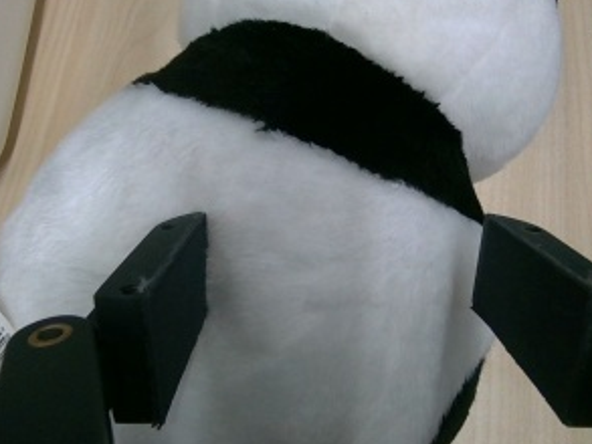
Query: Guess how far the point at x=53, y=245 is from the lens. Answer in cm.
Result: Somewhere near 9.0 centimetres.
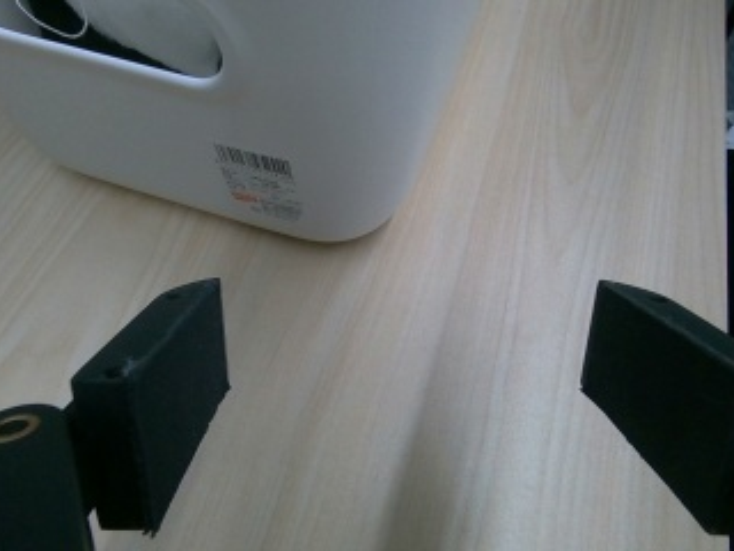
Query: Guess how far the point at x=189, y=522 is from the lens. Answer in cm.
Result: Somewhere near 16.3 centimetres.
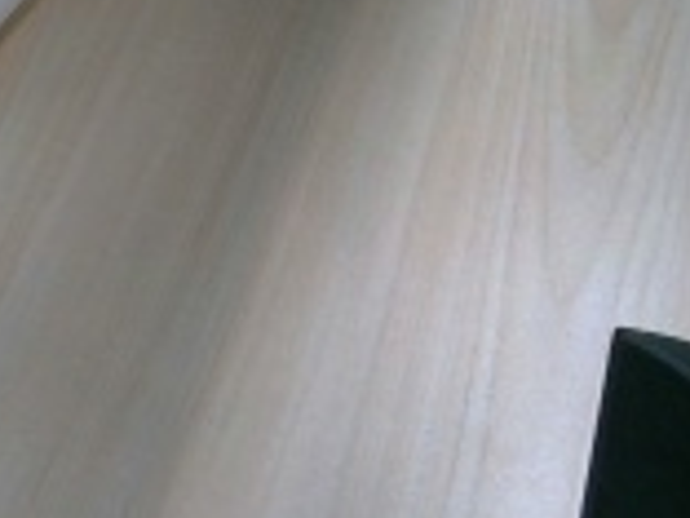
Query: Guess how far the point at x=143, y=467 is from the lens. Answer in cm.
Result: Somewhere near 19.4 centimetres.
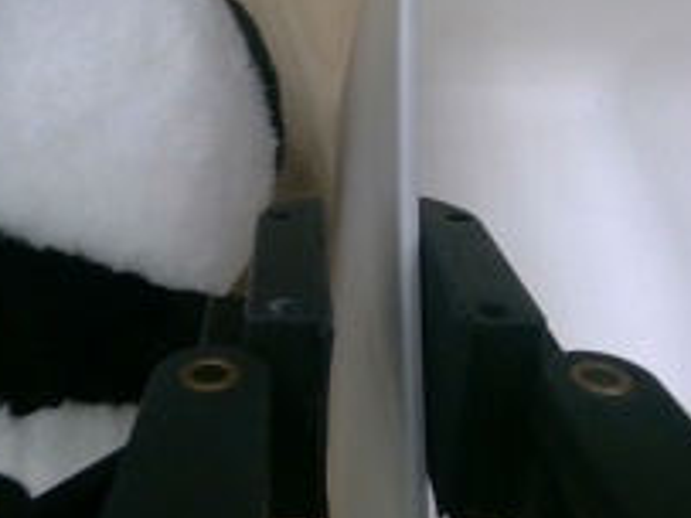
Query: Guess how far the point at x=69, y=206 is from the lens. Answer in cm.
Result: Somewhere near 11.5 centimetres.
